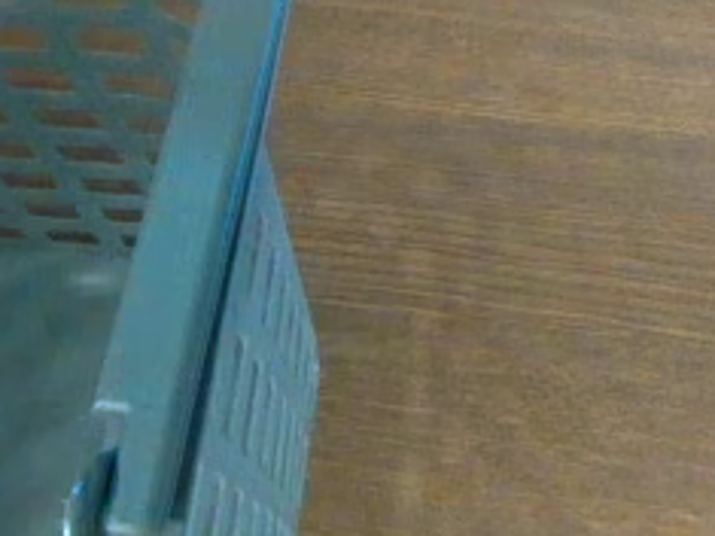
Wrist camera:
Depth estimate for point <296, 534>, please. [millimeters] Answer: 434 millimeters
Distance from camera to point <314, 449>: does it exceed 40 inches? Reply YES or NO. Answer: NO
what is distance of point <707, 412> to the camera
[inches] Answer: 16.7 inches
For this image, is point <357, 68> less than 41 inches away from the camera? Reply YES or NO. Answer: YES
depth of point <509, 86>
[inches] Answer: 19.9 inches
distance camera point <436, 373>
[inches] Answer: 17.9 inches
